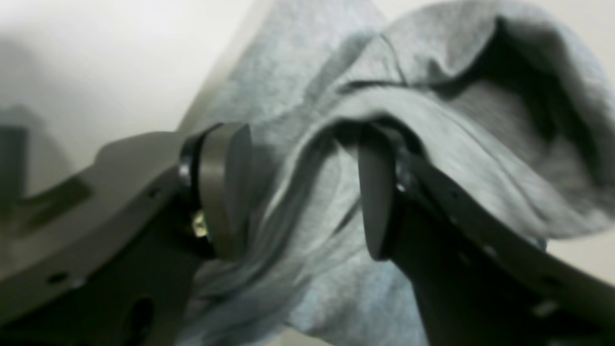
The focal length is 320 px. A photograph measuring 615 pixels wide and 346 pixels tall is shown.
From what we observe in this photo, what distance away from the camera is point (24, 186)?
0.122 m

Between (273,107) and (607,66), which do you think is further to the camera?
(607,66)

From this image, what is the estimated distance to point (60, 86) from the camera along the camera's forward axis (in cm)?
12.1

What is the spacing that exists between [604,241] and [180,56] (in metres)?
0.379

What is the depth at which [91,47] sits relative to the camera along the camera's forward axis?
121mm

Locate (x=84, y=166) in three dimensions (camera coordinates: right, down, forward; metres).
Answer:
(-0.084, -0.003, 0.125)

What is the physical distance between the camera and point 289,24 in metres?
0.131

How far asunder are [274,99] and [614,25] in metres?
0.312

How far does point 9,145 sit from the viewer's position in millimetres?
119

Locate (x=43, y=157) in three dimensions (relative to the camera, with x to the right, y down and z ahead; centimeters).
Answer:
(-9.8, -0.6, 12.3)

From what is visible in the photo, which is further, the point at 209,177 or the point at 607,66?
the point at 607,66

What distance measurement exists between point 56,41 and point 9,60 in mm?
16

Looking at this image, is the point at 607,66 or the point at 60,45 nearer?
the point at 60,45

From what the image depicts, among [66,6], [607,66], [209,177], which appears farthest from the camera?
[607,66]

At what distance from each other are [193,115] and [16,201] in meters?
0.070

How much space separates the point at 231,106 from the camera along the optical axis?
131 millimetres

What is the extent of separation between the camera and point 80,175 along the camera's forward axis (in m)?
0.124

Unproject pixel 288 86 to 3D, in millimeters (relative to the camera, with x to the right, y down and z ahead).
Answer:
(-8, -36, 132)

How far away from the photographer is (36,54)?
117mm

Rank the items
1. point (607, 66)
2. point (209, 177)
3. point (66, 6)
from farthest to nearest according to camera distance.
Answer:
point (607, 66)
point (66, 6)
point (209, 177)

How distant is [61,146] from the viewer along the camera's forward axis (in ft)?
0.407

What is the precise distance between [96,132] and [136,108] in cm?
1.7

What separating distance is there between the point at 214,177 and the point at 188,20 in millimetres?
85
